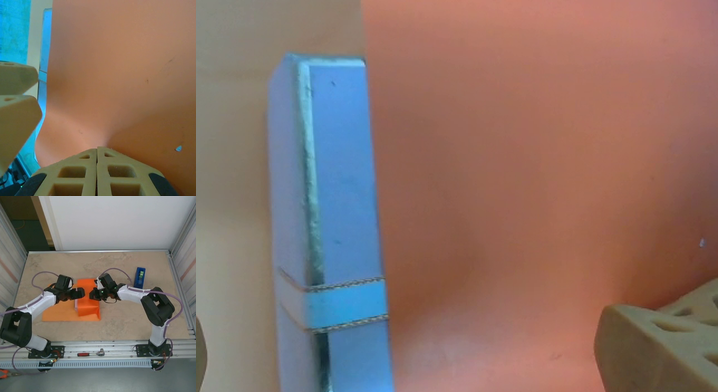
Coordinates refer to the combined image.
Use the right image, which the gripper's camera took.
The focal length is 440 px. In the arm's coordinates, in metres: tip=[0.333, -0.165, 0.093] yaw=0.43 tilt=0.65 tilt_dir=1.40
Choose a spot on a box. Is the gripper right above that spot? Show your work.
Box: pixel (327, 240)
Going straight down, the gripper lands at: (376, 314)
Offset right in the picture ≈ -0.013 m
Offset up in the picture ≈ 0.018 m
Picture right, in the arm's axes = (cos(yaw), sin(yaw)) = (cos(0.43), sin(0.43)) = (0.909, 0.417)
Picture up, in the arm's axes = (-sin(yaw), cos(yaw)) = (-0.417, 0.909)
Move = offset right × picture right + offset up × picture up = -0.013 × (0.909, 0.417) + 0.018 × (-0.417, 0.909) = (-0.019, 0.011) m
Target = tip + move = (0.333, -0.165) + (-0.019, 0.011) = (0.314, -0.154) m
Distance to move = √((-0.019)² + 0.011²) = 0.022 m
Lined up (within 0.02 m)? 0.022 ≥ 0.02, so no
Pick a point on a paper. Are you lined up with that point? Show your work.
Paper: pixel (542, 183)
Going straight down, the gripper lands at: (376, 314)
Offset right in the picture ≈ 0.047 m
Offset up in the picture ≈ 0.032 m
Picture right, in the arm's axes = (cos(yaw), sin(yaw)) = (cos(0.43), sin(0.43)) = (0.909, 0.417)
Picture up, in the arm's axes = (-sin(yaw), cos(yaw)) = (-0.417, 0.909)
Move = offset right × picture right + offset up × picture up = 0.047 × (0.909, 0.417) + 0.032 × (-0.417, 0.909) = (0.029, 0.049) m
Target = tip + move = (0.333, -0.165) + (0.029, 0.049) = (0.362, -0.116) m
Distance to move = √(0.029² + 0.049²) = 0.057 m
Lined up (within 0.02 m)? 0.057 ≥ 0.02, so no
